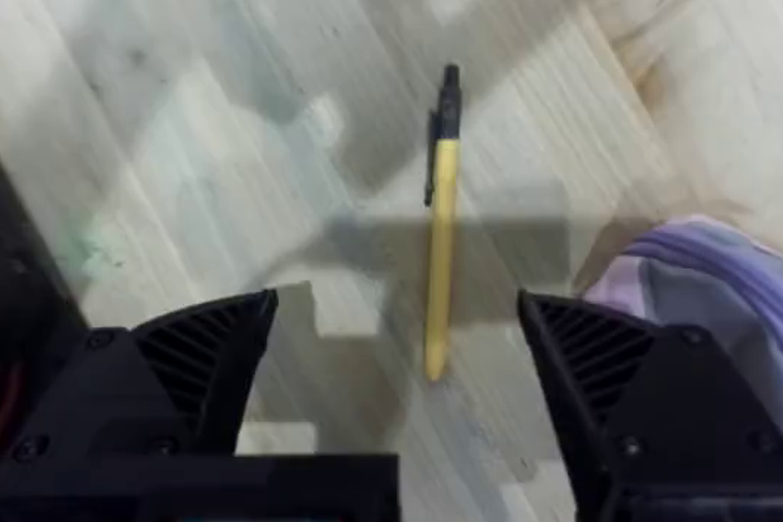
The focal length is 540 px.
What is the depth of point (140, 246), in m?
0.27
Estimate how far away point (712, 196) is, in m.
0.25
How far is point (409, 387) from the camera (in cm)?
26.2
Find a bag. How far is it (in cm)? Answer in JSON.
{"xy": [711, 305], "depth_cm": 19.0}
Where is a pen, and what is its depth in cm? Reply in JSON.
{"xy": [438, 218], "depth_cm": 25.2}
